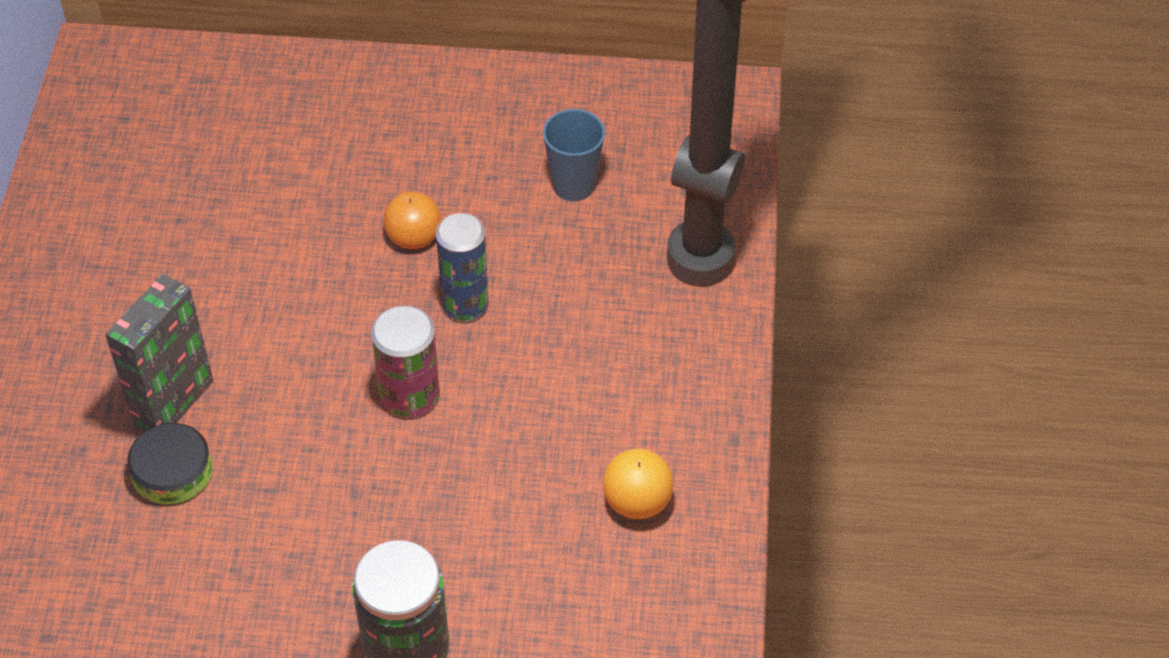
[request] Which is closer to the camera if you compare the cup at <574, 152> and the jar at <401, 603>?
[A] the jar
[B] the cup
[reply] A
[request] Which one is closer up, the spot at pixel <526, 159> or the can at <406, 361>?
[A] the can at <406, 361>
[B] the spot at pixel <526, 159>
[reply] A
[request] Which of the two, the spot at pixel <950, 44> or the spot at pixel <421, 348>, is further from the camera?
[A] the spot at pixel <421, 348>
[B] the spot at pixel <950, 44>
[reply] B
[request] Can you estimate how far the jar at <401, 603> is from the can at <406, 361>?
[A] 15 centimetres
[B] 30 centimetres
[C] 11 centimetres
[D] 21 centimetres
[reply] B
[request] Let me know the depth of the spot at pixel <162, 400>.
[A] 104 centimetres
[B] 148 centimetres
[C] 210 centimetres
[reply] C
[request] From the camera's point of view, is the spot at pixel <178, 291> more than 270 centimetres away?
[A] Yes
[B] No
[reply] B
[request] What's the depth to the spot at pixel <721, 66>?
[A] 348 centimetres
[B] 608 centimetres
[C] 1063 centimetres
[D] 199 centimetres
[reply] D
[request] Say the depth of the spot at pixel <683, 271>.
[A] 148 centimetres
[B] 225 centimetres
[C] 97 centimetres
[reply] B
